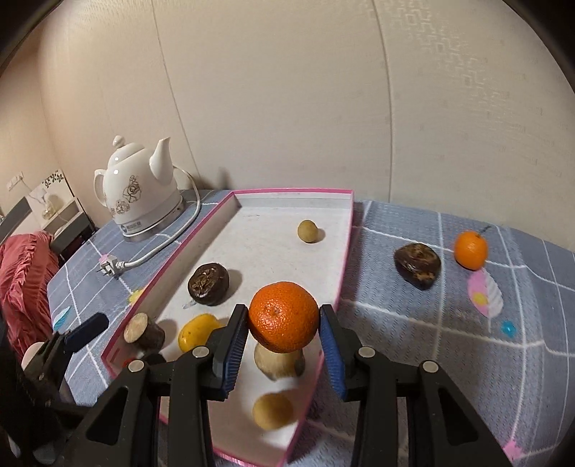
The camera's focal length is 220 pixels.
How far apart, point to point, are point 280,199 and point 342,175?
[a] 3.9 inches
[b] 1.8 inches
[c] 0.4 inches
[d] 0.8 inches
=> a
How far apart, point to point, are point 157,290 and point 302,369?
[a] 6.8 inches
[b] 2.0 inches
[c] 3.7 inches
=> a
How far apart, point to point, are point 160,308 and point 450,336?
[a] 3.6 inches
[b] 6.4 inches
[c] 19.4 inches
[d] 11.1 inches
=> d
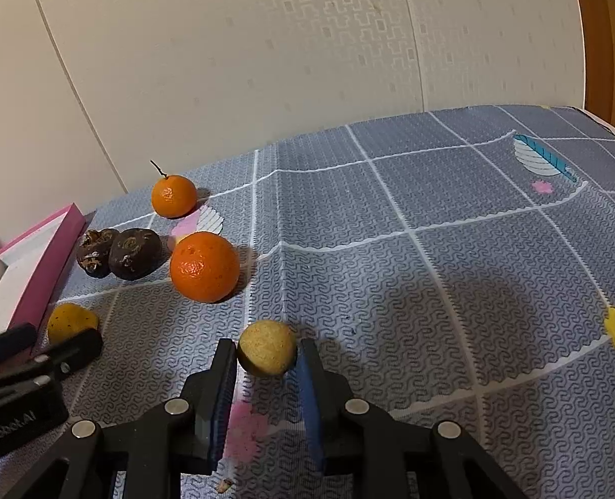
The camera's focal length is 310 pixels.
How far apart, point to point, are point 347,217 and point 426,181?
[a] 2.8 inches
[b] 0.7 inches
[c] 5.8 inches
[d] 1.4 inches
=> a
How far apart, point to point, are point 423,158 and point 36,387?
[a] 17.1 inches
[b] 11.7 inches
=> b
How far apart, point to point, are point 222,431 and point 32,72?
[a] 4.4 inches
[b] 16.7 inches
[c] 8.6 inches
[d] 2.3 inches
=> b
